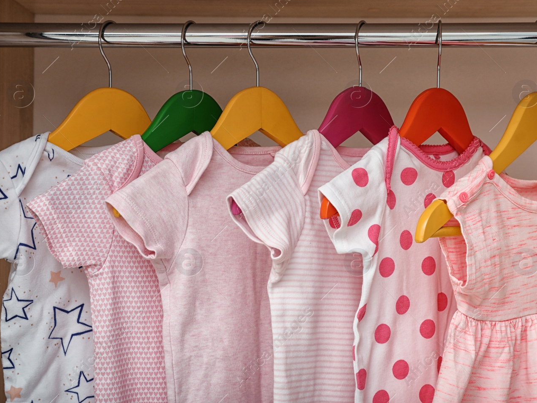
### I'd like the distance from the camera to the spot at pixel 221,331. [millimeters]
650 millimeters.

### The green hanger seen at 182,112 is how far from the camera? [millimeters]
688 millimeters.

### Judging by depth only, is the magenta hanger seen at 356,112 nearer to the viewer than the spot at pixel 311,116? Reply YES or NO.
YES.

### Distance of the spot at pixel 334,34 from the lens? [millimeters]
687 millimeters.

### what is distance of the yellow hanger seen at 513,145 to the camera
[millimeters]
651 millimeters.

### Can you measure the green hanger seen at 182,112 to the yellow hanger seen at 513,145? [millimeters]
305 millimeters.

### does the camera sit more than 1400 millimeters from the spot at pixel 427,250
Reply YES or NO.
NO.

